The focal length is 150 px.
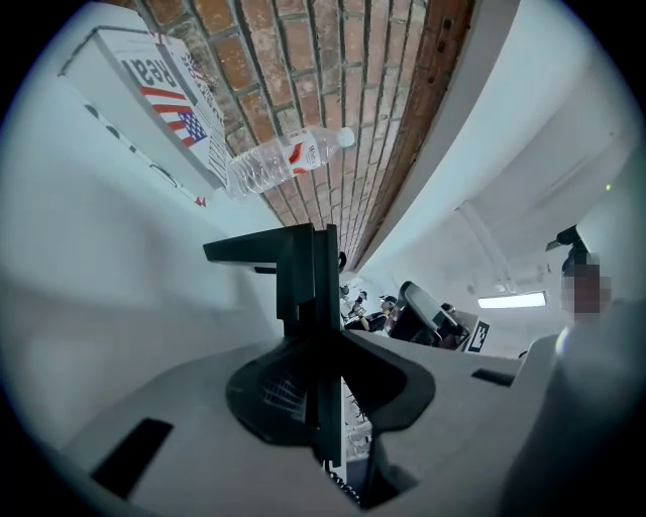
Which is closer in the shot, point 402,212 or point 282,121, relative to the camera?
point 282,121

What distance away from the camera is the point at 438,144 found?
42.1cm

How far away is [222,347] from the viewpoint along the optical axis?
89 millimetres

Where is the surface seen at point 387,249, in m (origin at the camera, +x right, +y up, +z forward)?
(0.800, 0.098, 1.853)

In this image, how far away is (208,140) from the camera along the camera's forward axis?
0.358 feet

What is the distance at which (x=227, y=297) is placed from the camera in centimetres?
12.1

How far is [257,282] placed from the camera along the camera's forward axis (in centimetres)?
19.9

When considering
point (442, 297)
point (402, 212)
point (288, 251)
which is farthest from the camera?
point (442, 297)

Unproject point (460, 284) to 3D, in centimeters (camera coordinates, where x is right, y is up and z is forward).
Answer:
(242.1, -47.3, 215.5)

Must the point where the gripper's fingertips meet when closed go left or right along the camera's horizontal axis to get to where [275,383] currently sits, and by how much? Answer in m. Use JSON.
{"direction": "left", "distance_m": 0.029}

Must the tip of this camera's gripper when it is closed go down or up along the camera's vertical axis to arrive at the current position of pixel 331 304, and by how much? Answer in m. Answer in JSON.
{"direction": "up", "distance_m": 0.023}

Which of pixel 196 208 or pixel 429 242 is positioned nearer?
pixel 196 208

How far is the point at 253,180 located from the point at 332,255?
7.39 inches

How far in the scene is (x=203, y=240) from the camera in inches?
4.57

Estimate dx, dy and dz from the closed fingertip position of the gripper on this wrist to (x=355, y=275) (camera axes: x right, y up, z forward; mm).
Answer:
(673, -323, 3106)

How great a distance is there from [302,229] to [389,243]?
5.251ft

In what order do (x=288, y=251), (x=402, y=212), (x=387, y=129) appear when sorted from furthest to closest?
(x=402, y=212), (x=387, y=129), (x=288, y=251)

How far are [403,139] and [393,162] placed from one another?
0.115 metres

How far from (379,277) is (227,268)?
4087 millimetres

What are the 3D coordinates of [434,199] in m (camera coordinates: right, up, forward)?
(0.737, 0.389, 0.854)

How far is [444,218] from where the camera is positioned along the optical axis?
6.338 feet

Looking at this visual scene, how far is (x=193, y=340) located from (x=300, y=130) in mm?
275

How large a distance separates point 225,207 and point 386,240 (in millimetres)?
1334

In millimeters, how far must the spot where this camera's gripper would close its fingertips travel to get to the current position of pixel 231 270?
118

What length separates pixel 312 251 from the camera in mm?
102

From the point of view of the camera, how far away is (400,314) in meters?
0.217

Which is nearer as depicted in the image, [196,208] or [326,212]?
[196,208]
